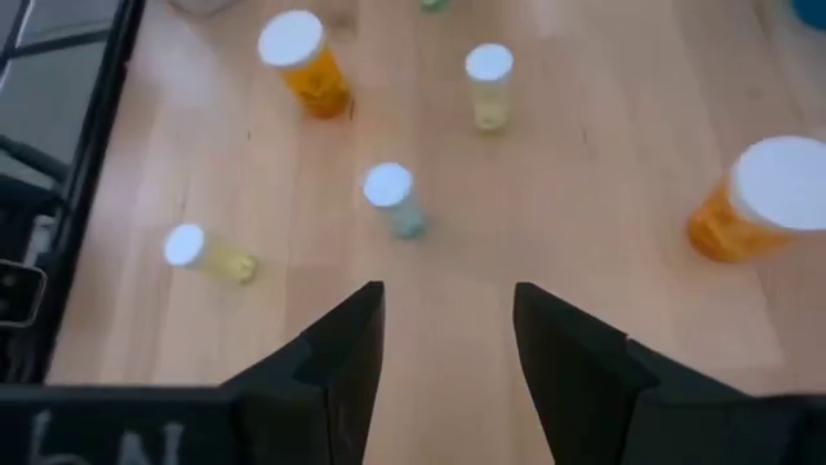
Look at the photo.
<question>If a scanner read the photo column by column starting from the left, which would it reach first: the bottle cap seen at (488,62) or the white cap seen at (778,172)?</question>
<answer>The bottle cap</answer>
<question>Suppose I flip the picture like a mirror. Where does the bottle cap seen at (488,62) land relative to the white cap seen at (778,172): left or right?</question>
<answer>Right</answer>
